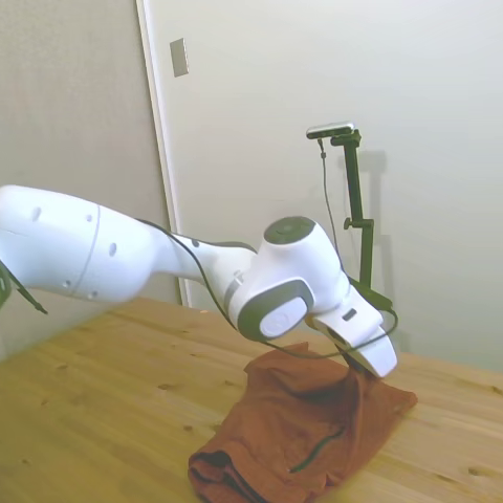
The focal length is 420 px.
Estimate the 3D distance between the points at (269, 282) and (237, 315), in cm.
6.1
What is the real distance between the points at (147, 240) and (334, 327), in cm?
29.3
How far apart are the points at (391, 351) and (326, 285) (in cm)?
13.4
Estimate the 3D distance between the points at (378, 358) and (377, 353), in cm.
0.9
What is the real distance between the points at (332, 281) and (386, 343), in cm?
11.4
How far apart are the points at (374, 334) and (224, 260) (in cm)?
23.1
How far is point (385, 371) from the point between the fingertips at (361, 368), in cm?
15.0
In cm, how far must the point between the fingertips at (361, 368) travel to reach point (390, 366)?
15.0
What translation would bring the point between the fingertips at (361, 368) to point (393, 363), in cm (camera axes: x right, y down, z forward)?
-0.9, -4.7, -14.2
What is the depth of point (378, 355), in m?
0.575
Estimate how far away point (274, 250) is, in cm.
53.5
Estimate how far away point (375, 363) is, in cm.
57.7
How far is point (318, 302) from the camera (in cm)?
58.0
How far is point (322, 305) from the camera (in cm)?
58.2
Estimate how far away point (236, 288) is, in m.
0.557
